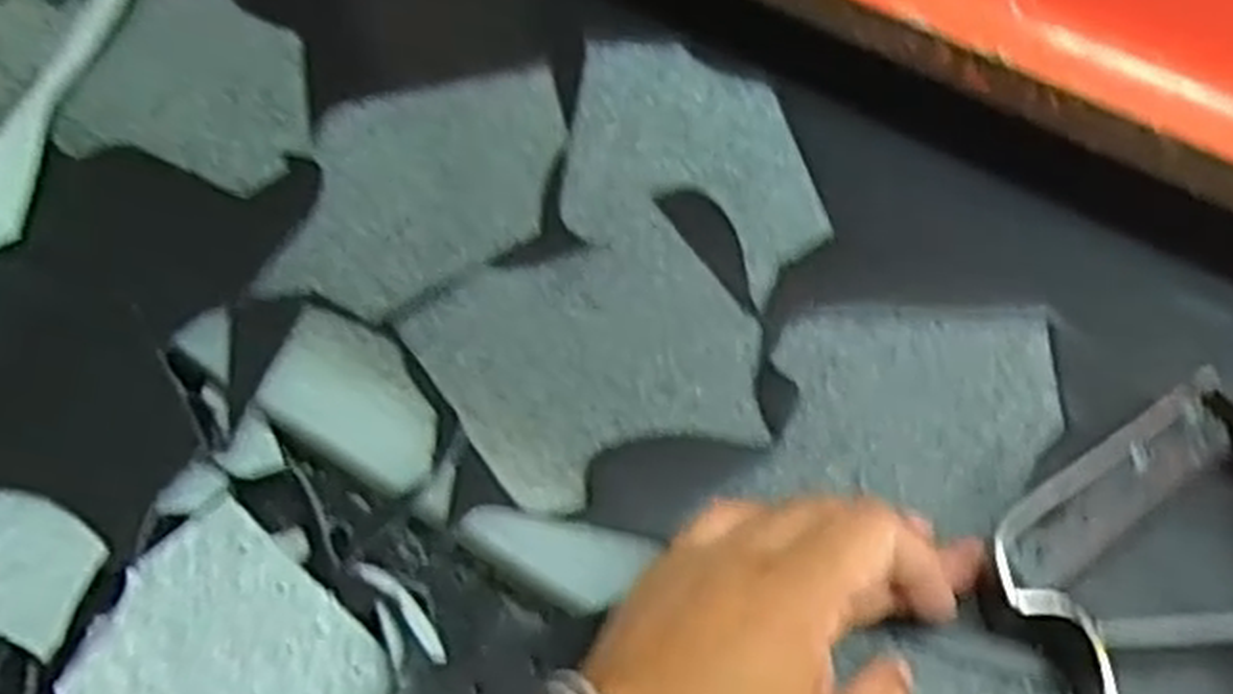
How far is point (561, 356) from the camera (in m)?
0.44
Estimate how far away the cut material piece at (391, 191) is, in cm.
48.6
